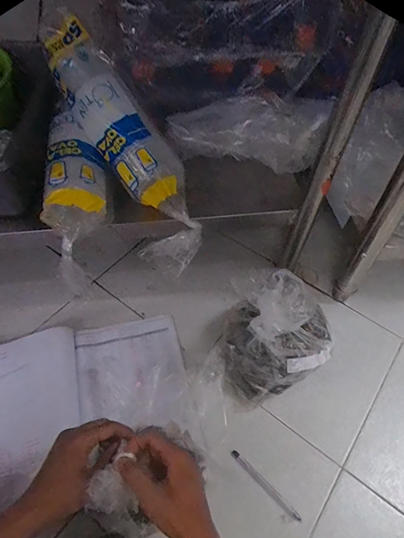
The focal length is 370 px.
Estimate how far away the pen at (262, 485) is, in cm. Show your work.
Opposite edges: (232, 451), (300, 522)
Actual span across the view ≈ 16.0 cm
Span in the image = √((300 − 232)² + (522 − 451)²) = 98 px
Distance from the camera = focal length × actual span ÷ span in the image = 370 × 16.0 ÷ 98 = 60.4 cm
